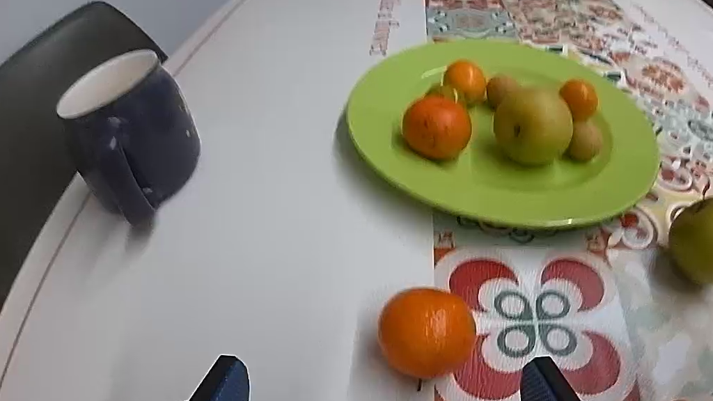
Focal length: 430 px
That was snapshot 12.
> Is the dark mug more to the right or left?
left
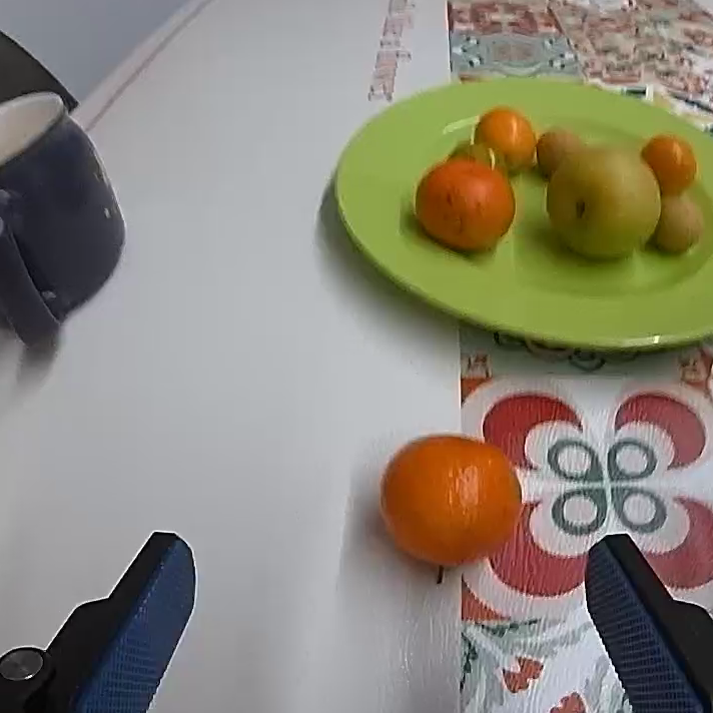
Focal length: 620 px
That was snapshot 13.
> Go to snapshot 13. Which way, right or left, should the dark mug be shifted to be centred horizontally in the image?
right
